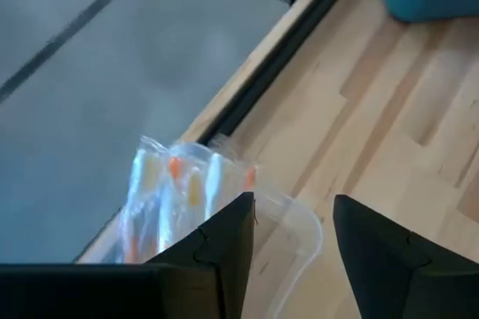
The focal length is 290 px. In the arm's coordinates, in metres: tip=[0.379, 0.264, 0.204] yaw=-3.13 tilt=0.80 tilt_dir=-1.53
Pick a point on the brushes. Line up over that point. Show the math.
Brushes: at (176, 181)
Going straight down, the gripper lands at: (287, 264)
Offset right in the image ≈ -0.080 m
Offset up in the image ≈ 0.047 m
Image right, in the arm's axes = (cos(yaw), sin(yaw)) = (cos(-3.13), sin(-3.13)) = (-1.000, -0.012)
Image up, in the arm's axes = (-sin(yaw), cos(yaw)) = (0.012, -1.000)
Move = offset right × image right + offset up × image up = -0.080 × (-1.000, -0.012) + 0.047 × (0.012, -1.000) = (0.081, -0.046) m
New position = tip + move = (0.379, 0.264) + (0.081, -0.046) = (0.460, 0.218) m
Distance to move = √(0.081² + (-0.046)²) = 0.093 m
Lined up to begin with (within 0.02 m)? 0.093 ≥ 0.02, so no
